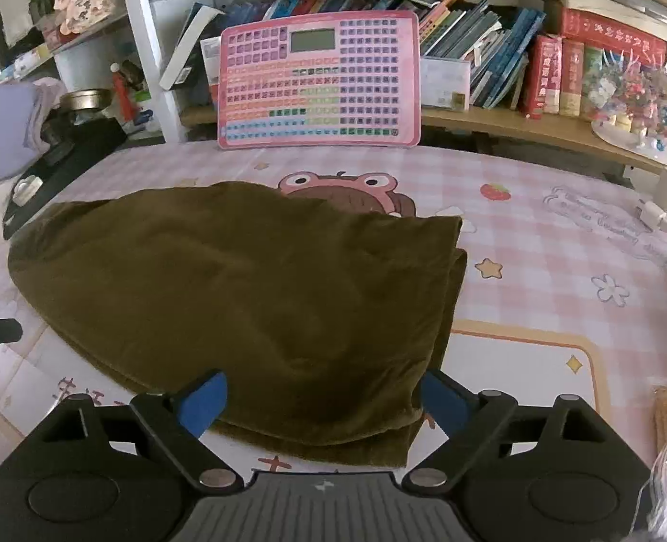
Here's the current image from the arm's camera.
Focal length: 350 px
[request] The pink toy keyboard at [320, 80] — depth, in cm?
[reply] 47.0 cm
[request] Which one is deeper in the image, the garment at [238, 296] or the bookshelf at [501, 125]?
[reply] the bookshelf
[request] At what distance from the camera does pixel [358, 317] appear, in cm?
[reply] 24.3 cm
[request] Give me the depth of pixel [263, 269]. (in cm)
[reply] 28.6 cm
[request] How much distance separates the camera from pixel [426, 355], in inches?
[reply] 8.0 in
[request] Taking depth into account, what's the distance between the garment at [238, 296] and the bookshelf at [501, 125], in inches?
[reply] 17.1 in
